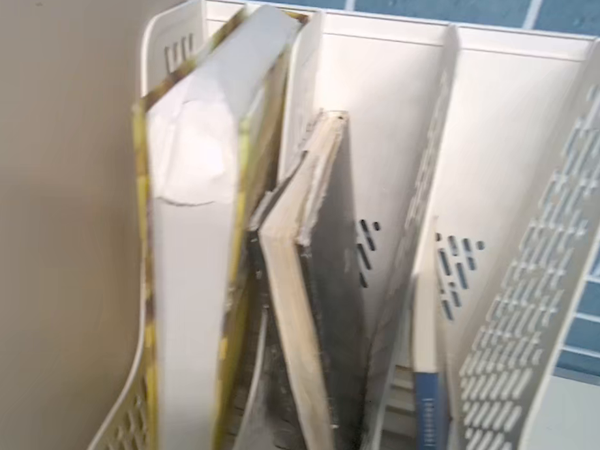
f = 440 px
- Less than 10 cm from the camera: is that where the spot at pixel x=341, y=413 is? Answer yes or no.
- No.
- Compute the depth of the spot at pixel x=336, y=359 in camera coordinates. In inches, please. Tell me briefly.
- The spot at pixel x=336, y=359 has a depth from the camera of 9.7 in.
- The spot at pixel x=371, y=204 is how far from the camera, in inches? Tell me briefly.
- Along the camera's viewing axis, the spot at pixel x=371, y=204 is 13.7 in out.
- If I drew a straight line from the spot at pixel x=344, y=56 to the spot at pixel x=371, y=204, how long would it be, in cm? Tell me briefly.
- distance from the spot at pixel x=344, y=56 to the spot at pixel x=371, y=204 is roughly 10.3 cm
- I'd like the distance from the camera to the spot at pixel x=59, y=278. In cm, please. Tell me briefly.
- Relative to the camera, the spot at pixel x=59, y=278 sits at a depth of 20.8 cm.
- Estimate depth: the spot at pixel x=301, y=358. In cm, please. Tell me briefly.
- The spot at pixel x=301, y=358 sits 23.5 cm from the camera.
